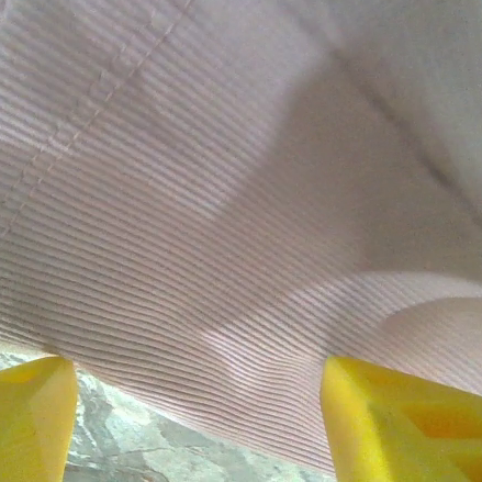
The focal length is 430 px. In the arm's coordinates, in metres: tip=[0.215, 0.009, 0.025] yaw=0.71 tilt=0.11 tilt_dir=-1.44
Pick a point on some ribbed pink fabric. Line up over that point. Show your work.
Ribbed pink fabric: pixel (170, 186)
Where the gripper would land: (198, 370)
Offset right in the image ≈ -0.007 m
Offset up in the image ≈ 0.041 m
Image right, in the arm's axes = (cos(yaw), sin(yaw)) = (cos(0.71), sin(0.71)) = (0.758, 0.652)
Image up, in the arm's axes = (-sin(yaw), cos(yaw)) = (-0.652, 0.758)
Move = offset right · image right + offset up · image up = -0.007 · (0.758, 0.652) + 0.041 · (-0.652, 0.758) = (-0.032, 0.027) m
Goal = tip + move = (0.215, 0.009) + (-0.032, 0.027) = (0.183, 0.036) m
Distance to move = √((-0.032)² + 0.027²) = 0.042 m
Lined up already (within 0.02 m)? 0.042 ≥ 0.02, so no
